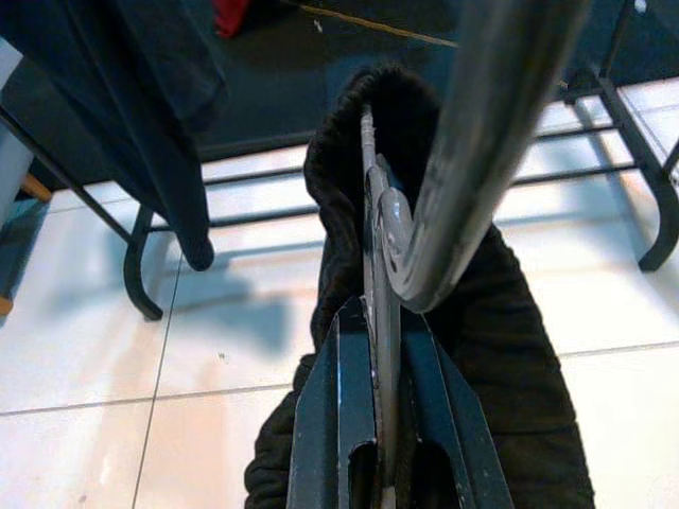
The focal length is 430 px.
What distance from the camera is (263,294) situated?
0.92 m

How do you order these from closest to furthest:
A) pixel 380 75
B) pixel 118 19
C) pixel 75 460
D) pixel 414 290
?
1. pixel 414 290
2. pixel 380 75
3. pixel 118 19
4. pixel 75 460

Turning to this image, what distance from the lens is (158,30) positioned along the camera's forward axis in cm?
40.4

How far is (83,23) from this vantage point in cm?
40.3

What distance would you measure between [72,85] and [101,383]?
2.048 ft

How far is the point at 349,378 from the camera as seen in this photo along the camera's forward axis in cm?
7.2

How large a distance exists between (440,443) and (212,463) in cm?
81.6

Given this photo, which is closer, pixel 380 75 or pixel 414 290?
pixel 414 290

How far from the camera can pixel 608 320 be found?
2.456 feet

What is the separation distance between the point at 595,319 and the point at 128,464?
0.87 meters

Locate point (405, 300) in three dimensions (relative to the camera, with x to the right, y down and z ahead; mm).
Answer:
(10, 7, 62)

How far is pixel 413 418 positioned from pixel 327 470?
0.02 metres

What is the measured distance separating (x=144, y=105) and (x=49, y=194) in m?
0.97

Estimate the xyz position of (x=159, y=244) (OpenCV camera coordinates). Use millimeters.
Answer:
(-433, -14, 1049)

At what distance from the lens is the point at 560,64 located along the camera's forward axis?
5.5 cm

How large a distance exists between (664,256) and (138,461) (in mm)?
995

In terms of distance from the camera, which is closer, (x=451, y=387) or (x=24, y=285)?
(x=451, y=387)

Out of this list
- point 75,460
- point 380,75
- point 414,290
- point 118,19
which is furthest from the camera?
point 75,460

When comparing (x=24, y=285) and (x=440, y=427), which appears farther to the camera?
(x=24, y=285)

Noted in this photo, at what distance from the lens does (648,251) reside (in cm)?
77.1

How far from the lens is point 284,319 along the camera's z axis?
2.895 ft

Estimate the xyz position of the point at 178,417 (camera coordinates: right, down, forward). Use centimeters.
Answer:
(-30.1, 31.6, 81.6)

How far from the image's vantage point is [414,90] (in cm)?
12.4
